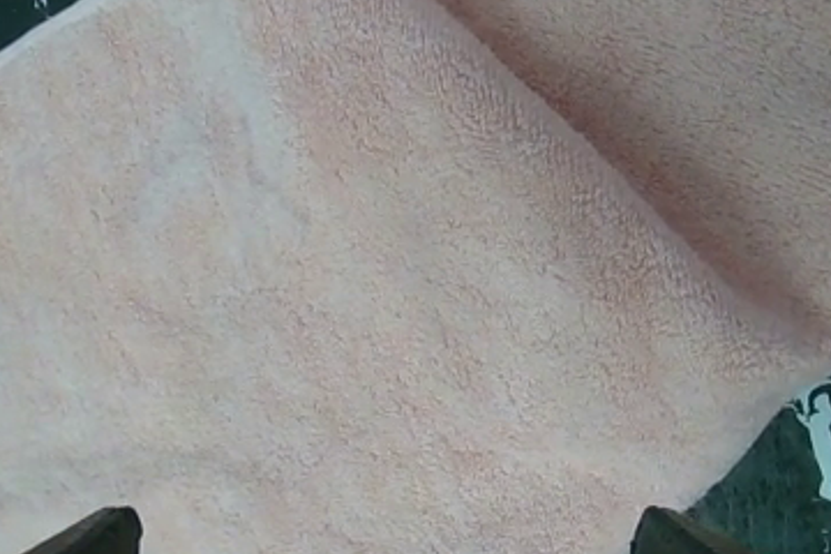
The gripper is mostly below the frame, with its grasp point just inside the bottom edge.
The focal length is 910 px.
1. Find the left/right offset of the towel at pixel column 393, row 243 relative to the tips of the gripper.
0.002 m right
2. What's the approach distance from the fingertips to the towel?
0.112 m
